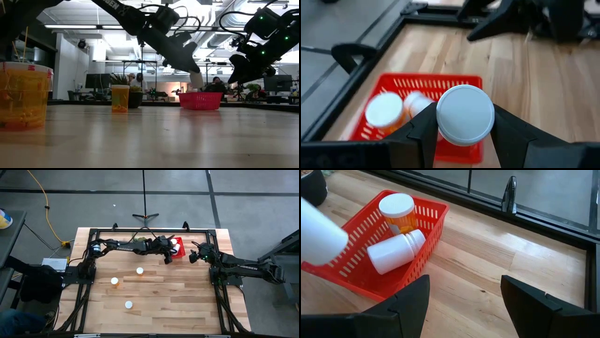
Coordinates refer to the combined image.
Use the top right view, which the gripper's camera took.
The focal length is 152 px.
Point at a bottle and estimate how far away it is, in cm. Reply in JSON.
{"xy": [465, 114], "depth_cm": 9.4}
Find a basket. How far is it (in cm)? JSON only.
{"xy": [461, 152], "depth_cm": 20.4}
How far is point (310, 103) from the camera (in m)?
1.326
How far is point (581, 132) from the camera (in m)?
0.211
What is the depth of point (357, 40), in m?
1.852
